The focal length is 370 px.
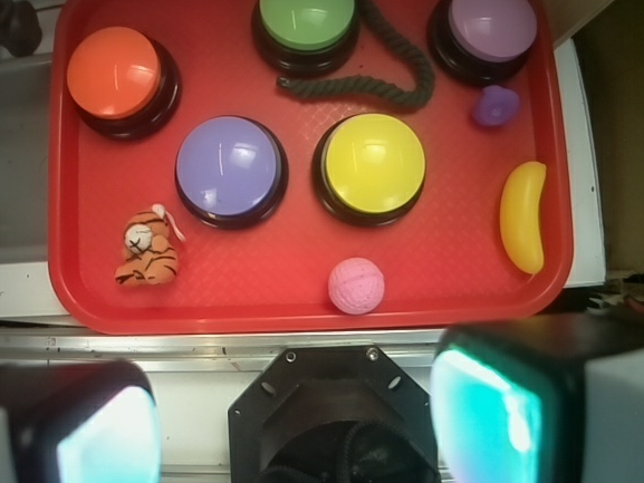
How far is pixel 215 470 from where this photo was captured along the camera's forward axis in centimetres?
26.6

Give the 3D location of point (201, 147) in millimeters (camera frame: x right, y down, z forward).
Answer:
(-83, -65, 252)

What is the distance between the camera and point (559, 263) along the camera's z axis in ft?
0.931

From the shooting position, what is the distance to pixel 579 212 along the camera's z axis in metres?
0.305

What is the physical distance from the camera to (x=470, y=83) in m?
0.299

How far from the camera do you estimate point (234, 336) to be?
0.893 ft

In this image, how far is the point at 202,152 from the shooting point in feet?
0.826

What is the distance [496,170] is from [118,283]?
0.312m

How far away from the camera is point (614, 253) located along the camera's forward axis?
302 mm

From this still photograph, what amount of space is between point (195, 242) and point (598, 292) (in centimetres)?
33.5

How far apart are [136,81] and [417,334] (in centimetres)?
27.7

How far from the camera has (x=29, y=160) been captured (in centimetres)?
27.8

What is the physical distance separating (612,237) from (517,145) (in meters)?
0.111

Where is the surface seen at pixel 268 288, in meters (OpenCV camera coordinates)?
(-0.041, 0.036, 0.280)

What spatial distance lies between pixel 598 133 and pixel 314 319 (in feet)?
0.942

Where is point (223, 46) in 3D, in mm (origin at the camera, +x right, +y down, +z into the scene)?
(-79, -158, 291)

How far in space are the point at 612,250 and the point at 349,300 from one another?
230mm

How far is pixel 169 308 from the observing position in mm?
272
